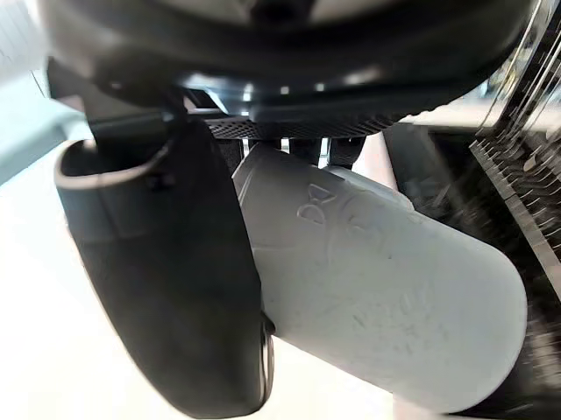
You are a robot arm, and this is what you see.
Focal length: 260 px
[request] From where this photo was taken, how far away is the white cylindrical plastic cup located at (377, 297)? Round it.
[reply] 8 cm.
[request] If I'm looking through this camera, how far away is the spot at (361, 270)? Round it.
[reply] 8 cm.
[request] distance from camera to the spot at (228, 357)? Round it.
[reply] 7 cm.
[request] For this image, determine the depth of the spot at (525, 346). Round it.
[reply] 29 cm.
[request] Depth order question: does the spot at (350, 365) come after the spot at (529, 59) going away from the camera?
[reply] Nope.
